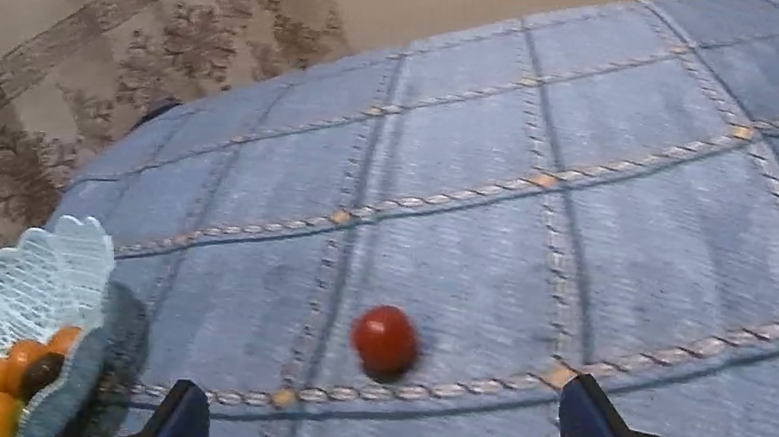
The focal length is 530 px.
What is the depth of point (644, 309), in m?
0.210
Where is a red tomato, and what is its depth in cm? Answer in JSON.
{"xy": [383, 339], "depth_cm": 22.5}
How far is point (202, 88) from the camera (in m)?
0.791
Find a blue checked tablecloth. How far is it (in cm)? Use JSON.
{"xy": [647, 233], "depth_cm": 24.0}
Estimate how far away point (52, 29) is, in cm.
55.1
